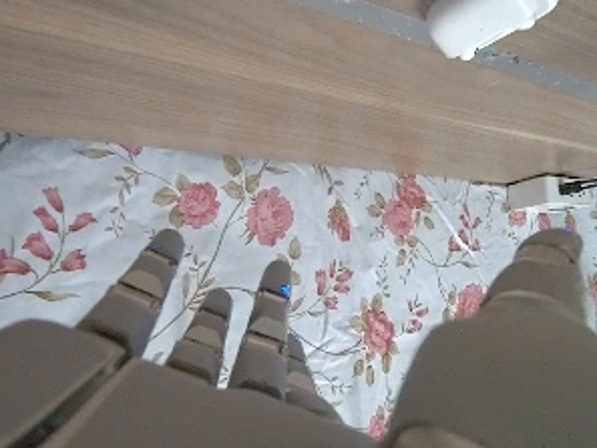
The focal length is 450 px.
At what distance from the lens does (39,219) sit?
42.8 centimetres

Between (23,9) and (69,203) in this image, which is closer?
(23,9)

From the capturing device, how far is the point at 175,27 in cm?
28.7

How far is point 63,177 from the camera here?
1.458 ft

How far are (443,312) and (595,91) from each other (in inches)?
13.47

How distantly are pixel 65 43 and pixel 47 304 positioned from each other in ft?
0.776

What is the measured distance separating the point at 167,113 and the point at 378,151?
266 mm

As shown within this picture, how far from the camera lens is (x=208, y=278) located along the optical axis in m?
0.503

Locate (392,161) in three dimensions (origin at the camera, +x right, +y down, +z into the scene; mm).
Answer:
(127, -74, 611)

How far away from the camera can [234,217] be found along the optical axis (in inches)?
20.79

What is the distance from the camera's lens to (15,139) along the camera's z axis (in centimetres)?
43.1

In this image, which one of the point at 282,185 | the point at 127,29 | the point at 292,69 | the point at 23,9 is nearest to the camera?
the point at 23,9

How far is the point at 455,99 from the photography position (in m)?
0.427

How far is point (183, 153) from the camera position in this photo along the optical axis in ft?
1.658

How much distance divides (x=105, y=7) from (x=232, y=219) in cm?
28.6

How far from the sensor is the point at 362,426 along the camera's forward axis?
57.3 centimetres

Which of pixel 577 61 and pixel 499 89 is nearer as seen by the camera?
pixel 577 61

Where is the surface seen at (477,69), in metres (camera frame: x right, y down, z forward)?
(0.144, -0.112, 0.376)

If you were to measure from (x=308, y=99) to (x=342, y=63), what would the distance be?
0.058m

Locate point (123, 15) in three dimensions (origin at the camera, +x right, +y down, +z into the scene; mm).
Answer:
(-99, -108, 271)

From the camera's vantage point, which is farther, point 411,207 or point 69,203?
point 411,207

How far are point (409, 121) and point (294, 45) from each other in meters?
0.193

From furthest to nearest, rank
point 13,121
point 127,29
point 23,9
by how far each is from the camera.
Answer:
point 13,121
point 127,29
point 23,9
